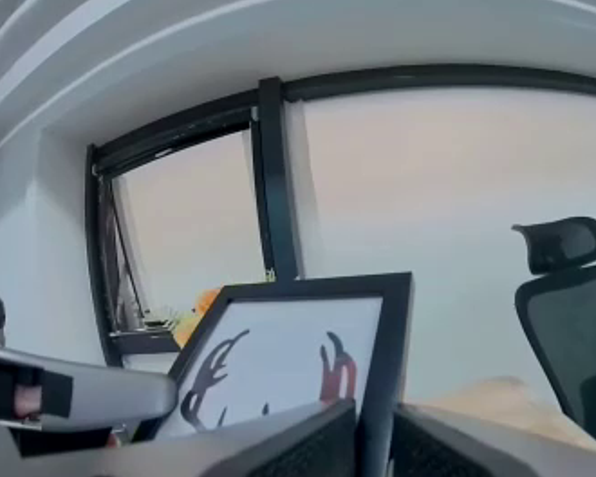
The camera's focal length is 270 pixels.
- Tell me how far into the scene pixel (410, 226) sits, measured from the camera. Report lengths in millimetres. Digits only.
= 892
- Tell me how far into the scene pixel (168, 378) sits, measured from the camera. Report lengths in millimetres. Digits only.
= 149
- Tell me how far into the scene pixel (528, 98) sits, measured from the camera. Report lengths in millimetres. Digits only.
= 800
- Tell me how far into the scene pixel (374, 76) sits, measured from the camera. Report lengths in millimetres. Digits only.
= 922
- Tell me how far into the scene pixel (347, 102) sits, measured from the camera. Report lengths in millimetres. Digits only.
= 985
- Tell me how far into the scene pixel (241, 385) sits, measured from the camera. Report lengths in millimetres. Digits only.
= 136
